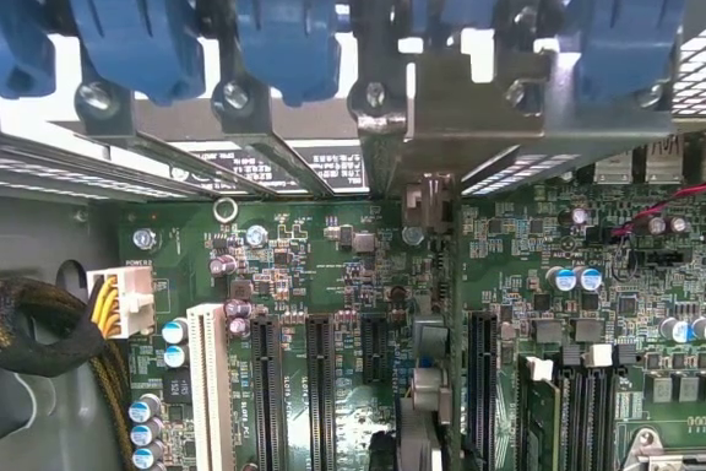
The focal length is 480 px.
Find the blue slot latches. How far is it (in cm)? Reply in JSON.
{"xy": [289, 45], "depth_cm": 5.9}
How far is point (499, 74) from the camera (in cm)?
7.0
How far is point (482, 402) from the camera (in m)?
0.181
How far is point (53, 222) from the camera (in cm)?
15.5
